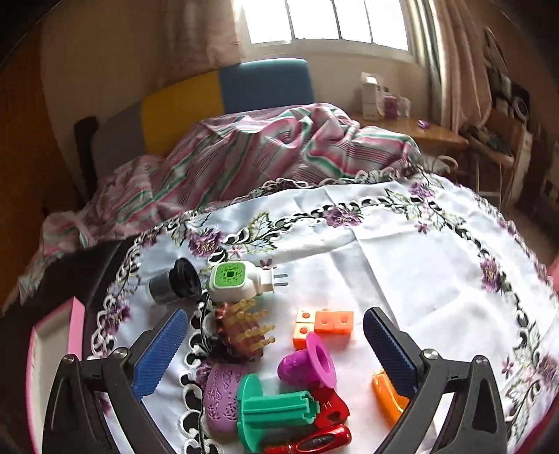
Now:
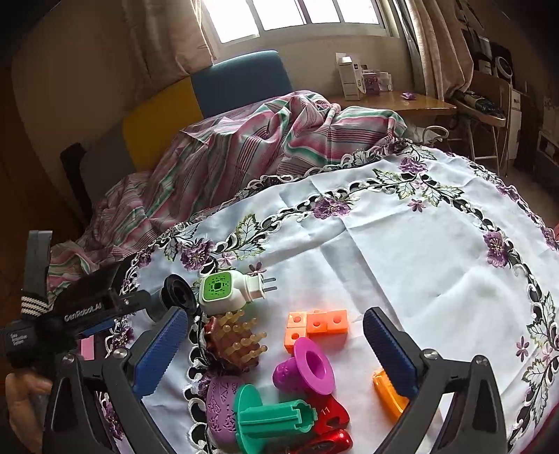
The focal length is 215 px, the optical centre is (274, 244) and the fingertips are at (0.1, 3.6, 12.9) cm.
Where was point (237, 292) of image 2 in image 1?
[250, 283]
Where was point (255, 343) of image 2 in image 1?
[262, 334]
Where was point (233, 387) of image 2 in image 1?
[236, 376]
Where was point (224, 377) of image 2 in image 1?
[227, 365]
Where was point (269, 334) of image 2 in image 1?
[276, 327]
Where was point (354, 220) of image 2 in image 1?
[363, 233]
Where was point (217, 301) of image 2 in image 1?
[228, 289]
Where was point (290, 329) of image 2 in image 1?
[299, 324]
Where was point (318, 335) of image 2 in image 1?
[323, 332]
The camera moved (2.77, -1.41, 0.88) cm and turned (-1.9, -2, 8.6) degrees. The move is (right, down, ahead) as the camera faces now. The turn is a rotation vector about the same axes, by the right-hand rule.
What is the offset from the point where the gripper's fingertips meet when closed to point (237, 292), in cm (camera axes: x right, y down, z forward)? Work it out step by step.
Same point in image 1: (250, 283)
Lens distortion: small
Corrected for the turn = (250, 283) rotated by (1.9, 2, -8.6) degrees = (263, 278)
Parallax in x = 263 - 237 = 26 px
Pixels from centre = 263 - 274 = -11 px
Depth = (focal length * move right - pixels from centre * move ahead) / parallax = (215 * 2.77 - (-11) * 0.88) / 26 = (595.55 - (-9.68)) / 26 = 605.23 / 26 = 23.3 cm
Right of the camera: about -4.2 cm
Down from the camera: about 5.4 cm
Offset = (right, down, depth) - fingertips = (-4.2, 5.4, 23.3) - (0.1, 3.6, 12.9) = (-4.3, 1.8, 10.4) cm
Would closing now pinch that exact spot? no
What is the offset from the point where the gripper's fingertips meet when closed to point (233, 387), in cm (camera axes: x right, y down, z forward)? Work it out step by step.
Same point in image 1: (236, 376)
Lens distortion: too large to triangulate
Depth by eye: about 16.4 cm
Right of the camera: about -3.8 cm
Down from the camera: about 13.3 cm
Offset = (right, down, depth) - fingertips = (-3.8, 13.3, 16.4) - (0.1, 3.6, 12.9) = (-3.9, 9.7, 3.5) cm
Would closing now pinch that exact spot? no
